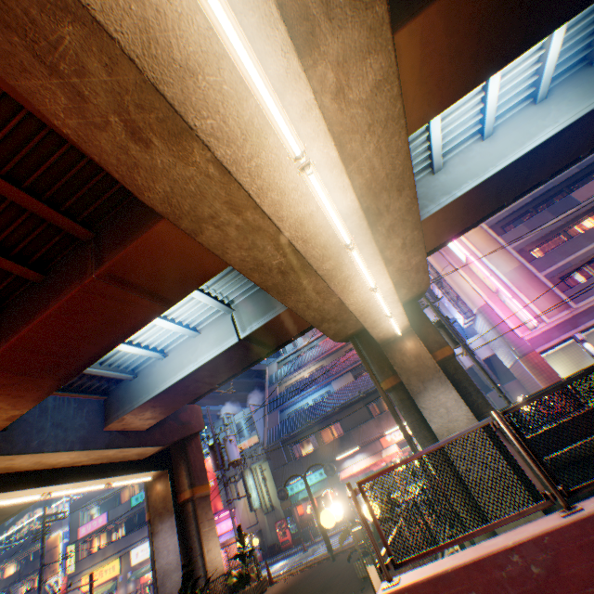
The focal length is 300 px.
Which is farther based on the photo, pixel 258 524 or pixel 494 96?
pixel 258 524

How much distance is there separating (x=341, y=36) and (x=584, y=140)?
10.4 metres

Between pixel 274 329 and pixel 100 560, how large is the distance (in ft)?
125

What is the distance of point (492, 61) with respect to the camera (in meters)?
6.09

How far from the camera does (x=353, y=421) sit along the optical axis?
998 inches

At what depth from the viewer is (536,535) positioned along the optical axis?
3.54m

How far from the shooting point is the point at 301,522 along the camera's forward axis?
967 inches

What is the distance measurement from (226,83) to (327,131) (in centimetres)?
153

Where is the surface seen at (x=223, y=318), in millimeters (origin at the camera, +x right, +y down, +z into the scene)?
(-2888, 854, 11625)

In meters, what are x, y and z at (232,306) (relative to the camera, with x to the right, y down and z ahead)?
(-2.53, 0.38, 11.65)

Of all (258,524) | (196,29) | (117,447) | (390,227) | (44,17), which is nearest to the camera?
(196,29)

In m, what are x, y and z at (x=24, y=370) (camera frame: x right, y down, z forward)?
(-7.18, 1.94, 7.82)

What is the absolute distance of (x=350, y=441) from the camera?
23.7m

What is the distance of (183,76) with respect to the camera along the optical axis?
10.4 ft

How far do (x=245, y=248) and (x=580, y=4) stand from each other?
27.0 feet

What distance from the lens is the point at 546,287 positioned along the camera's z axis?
2247cm

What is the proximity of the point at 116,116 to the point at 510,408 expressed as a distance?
688 centimetres

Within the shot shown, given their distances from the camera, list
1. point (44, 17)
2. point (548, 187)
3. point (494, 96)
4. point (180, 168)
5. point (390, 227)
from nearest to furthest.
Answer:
point (44, 17), point (180, 168), point (390, 227), point (494, 96), point (548, 187)

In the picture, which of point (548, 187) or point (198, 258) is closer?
point (198, 258)

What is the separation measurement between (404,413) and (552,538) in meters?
8.83

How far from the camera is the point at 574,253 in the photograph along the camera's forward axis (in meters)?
22.3

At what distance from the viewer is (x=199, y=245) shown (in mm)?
6844

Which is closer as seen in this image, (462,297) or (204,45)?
(204,45)
